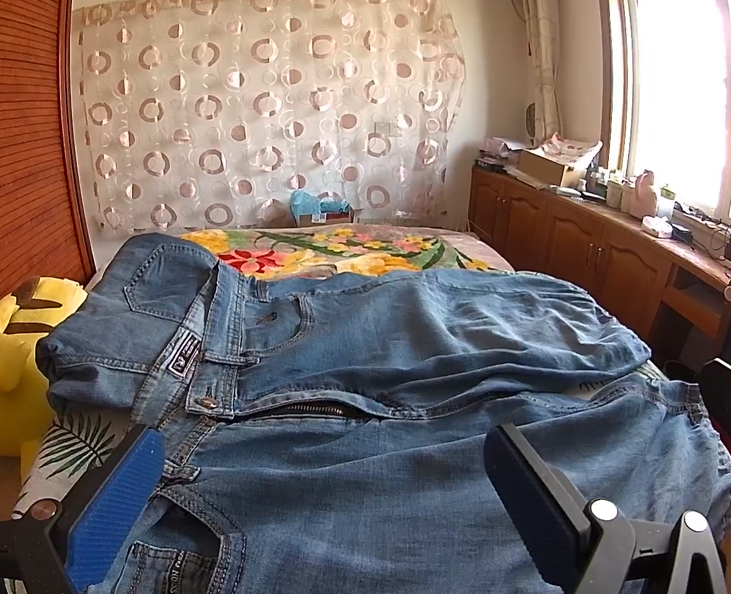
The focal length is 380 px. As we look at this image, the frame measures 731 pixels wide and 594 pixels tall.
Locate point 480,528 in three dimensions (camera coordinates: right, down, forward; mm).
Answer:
(72, 134, 189)

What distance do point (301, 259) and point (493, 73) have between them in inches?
71.88

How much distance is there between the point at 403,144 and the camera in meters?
2.10

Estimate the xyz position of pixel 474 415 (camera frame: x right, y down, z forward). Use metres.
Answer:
(0.092, 0.096, 0.298)

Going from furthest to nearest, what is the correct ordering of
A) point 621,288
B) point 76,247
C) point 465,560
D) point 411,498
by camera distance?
1. point 621,288
2. point 76,247
3. point 411,498
4. point 465,560

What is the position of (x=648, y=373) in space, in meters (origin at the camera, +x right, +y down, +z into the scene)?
(0.348, 0.084, 0.366)

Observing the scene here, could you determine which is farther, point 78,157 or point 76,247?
point 78,157

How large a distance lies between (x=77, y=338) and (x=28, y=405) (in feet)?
0.95

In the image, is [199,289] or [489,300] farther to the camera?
[489,300]

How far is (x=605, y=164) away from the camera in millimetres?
1687

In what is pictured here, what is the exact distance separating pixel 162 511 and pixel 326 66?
2.16 meters

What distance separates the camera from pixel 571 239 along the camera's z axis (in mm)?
1587

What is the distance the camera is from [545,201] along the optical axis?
172.3 cm

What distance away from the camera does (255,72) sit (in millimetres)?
1752

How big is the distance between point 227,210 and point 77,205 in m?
1.07

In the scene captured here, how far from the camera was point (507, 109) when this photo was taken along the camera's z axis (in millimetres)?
2153

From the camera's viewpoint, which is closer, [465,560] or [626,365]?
[465,560]

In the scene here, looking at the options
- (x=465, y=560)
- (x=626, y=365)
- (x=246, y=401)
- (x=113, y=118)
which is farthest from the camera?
(x=113, y=118)

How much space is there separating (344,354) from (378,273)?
0.86 metres

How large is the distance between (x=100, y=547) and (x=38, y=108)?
1.24m

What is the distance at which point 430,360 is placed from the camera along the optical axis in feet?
1.13

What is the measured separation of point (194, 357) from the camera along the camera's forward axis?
325 millimetres

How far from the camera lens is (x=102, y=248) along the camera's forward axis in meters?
1.92
